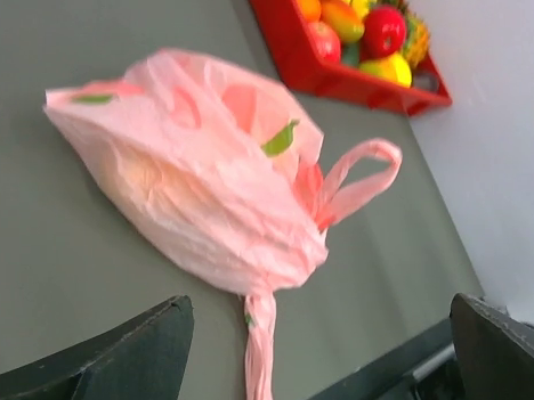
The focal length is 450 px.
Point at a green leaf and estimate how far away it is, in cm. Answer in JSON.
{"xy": [282, 140], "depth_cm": 37.7}
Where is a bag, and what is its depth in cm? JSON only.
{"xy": [201, 146], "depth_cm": 32.6}
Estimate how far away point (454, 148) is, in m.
0.911
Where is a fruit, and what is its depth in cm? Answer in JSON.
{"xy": [383, 38], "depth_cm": 70.2}
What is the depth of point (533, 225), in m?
0.832
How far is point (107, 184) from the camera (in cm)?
34.6
